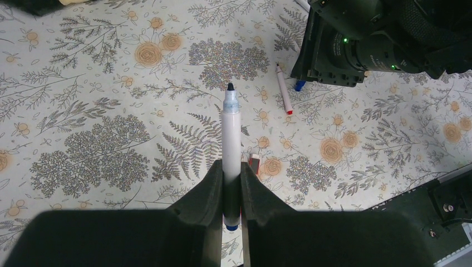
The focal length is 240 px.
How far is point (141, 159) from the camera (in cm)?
33.2
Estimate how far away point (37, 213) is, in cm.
29.7
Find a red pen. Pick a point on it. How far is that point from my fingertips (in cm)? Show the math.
Where the fingertips would meet: at (233, 166), depth ≈ 14.9 cm
Red pen: at (284, 95), depth ≈ 38.6 cm
Forward = object depth − fingertip depth = 38.6 − 14.9 = 23.7 cm
Right of the fingertips ≈ 7.8 cm
Down from the fingertips ≈ -8.3 cm
Total distance = √(forward² + right² + down²) = √(23.7² + 7.8² + (-8.3)²) = 26.3 cm
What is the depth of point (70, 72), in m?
0.334
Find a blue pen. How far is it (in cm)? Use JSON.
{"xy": [231, 130], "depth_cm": 10.9}
